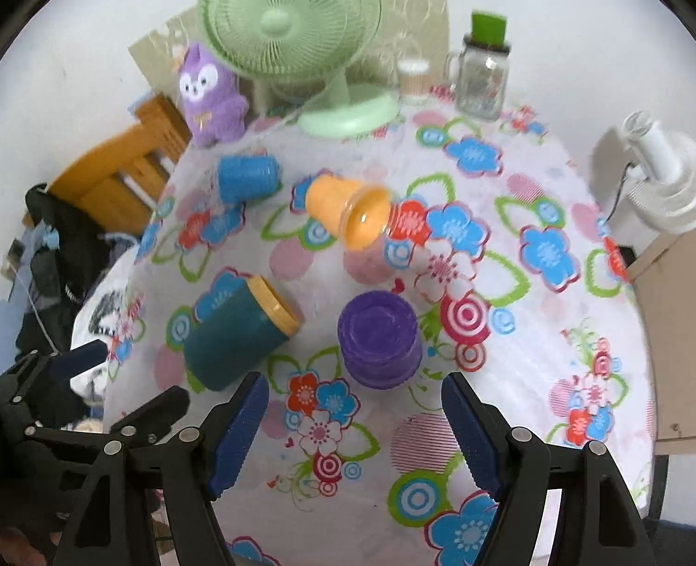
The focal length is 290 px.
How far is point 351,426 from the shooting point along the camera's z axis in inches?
8.91

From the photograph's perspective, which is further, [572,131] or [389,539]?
[572,131]

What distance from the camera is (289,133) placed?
433 millimetres

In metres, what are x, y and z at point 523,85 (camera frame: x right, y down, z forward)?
(0.355, -0.417, 0.401)

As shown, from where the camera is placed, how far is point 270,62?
0.258 metres

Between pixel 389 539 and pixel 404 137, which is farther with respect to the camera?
pixel 404 137

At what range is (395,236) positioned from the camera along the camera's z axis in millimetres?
302

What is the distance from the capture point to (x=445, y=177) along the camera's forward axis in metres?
0.329

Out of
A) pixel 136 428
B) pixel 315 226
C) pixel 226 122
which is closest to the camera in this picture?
pixel 136 428

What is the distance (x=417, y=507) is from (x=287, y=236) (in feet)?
1.026

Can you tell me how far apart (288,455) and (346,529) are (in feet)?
0.291

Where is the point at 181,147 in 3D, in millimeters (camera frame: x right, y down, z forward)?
(-372, -310, 511)

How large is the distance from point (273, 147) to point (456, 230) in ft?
1.050

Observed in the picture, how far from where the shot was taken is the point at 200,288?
0.323 metres

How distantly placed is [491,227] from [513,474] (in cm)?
28.8

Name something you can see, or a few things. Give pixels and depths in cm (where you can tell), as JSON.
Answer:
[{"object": "orange cup", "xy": [350, 209], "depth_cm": 24.7}, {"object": "white fan", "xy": [668, 179]}, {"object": "blue cup", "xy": [248, 177], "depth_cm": 32.9}, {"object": "green lid", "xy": [489, 29]}, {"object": "purple cup", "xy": [380, 340], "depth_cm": 17.8}, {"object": "green fan", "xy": [301, 44]}]

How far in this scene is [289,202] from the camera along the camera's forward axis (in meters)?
0.354

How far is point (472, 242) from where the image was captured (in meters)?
0.283
